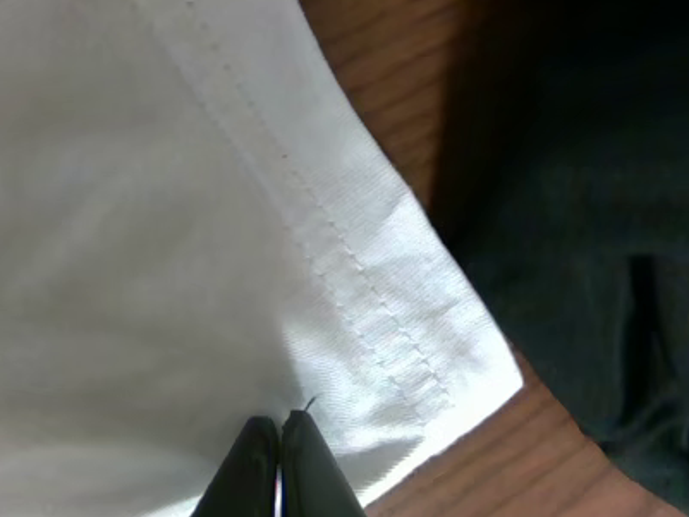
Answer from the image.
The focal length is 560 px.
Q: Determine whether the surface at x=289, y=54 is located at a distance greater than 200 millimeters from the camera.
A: No
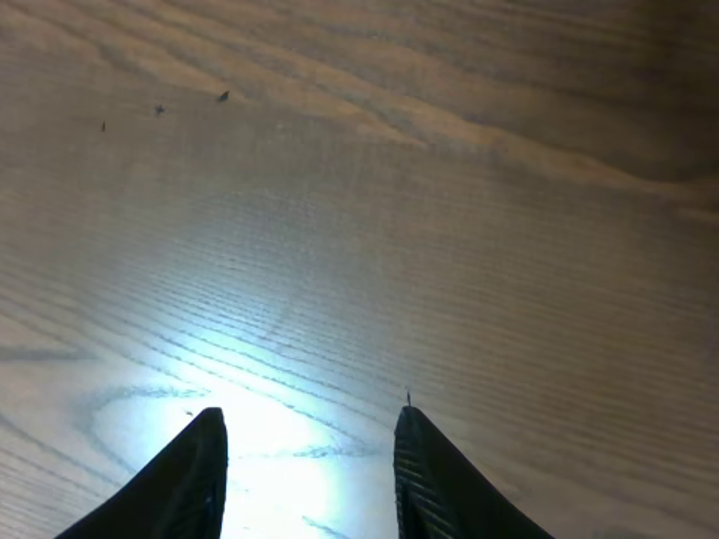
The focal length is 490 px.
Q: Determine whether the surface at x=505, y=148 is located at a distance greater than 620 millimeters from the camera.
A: No
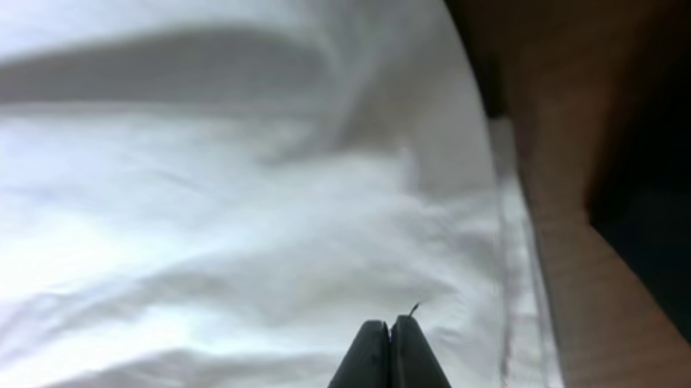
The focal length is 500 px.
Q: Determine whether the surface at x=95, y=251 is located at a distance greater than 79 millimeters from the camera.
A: Yes
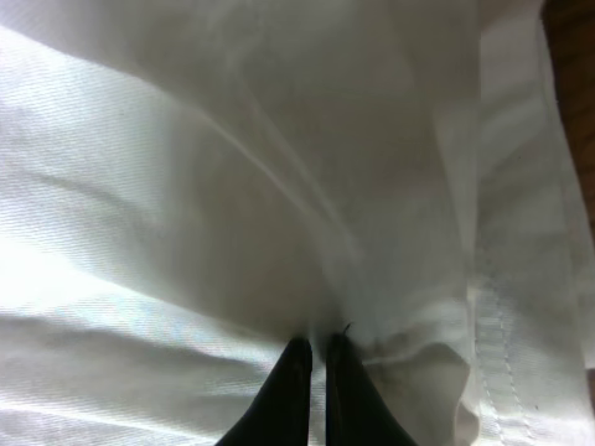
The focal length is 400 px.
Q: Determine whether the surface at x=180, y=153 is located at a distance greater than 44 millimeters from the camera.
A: Yes
